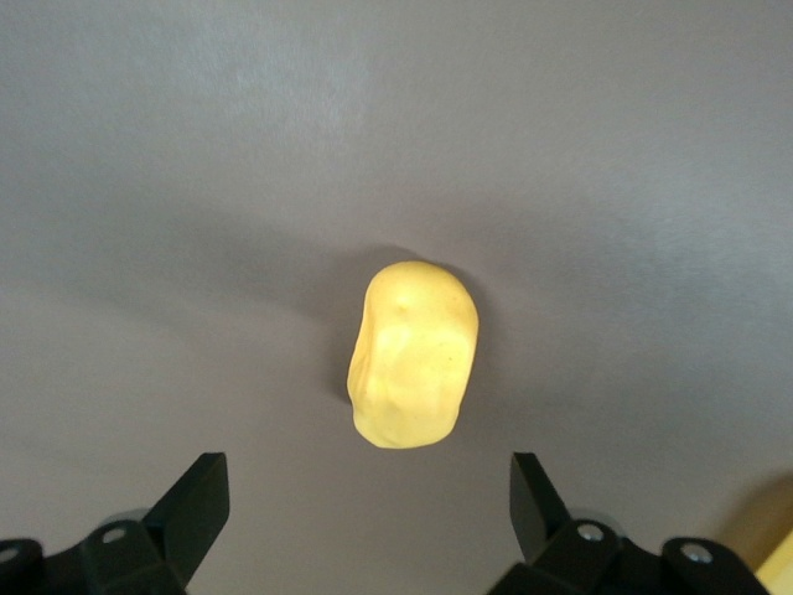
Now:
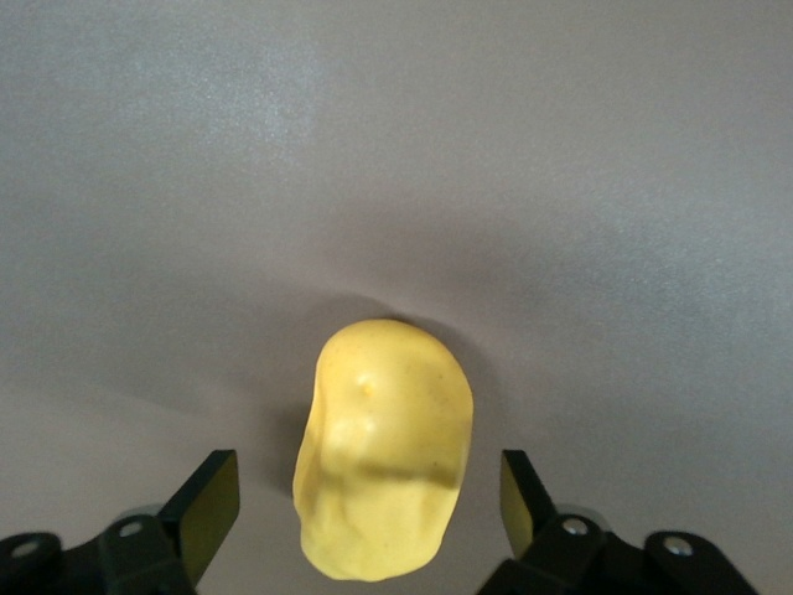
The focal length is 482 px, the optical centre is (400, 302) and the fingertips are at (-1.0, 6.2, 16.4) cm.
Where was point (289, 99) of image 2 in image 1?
[347, 101]
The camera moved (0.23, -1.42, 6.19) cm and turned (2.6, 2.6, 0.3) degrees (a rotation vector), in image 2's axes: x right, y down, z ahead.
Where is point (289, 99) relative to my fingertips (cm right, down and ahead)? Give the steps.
In image 1: (347, 101)
Lens distortion: small
Without the rotation = (347, 101) rotated by (-2.6, -2.6, -0.3) degrees = (325, 125)
Shift in x = 325 - 289 = 36 px
Pixels from centre = 325 - 400 = -75 px
Depth = (focal length * move right - pixels from centre * move ahead) / shift = (482 * 0.23 - (-75) * 6.19) / 36 = (110.86 - (-464.25)) / 36 = 575.11 / 36 = 16.0 cm
Right of the camera = (x - centre x) * depth / focal length = (289 - 400) * 16.0 / 482 = -3.7 cm
Down from the camera = (y - centre y) * depth / focal length = (99 - 302) * 16.0 / 482 = -6.7 cm
From the fingertips = (right, down, depth) - fingertips = (-3.7, -6.7, 16.0) - (-1.0, 6.2, 16.4) = (-2.7, -12.9, -0.4) cm
Between the fingers? no
